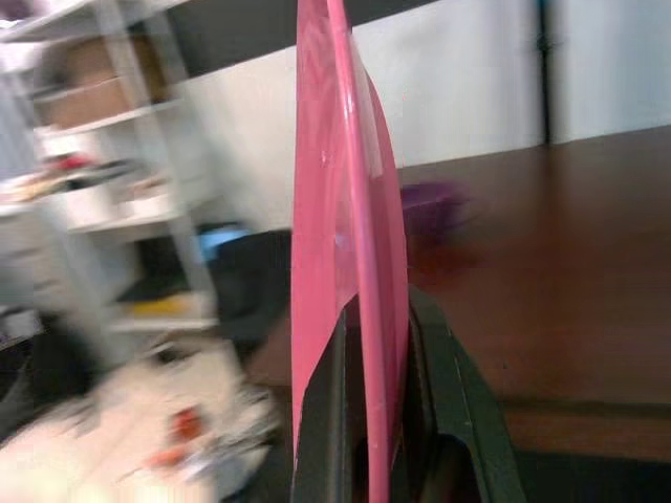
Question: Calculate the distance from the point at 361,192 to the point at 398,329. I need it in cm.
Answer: 2.6 centimetres.

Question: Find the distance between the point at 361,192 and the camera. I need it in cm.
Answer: 6.7 centimetres.

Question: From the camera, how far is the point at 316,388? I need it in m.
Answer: 0.072 metres.

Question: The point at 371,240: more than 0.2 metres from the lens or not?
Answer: No.

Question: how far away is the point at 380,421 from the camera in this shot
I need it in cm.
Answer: 6.5 centimetres.

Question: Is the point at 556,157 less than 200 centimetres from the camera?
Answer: Yes.

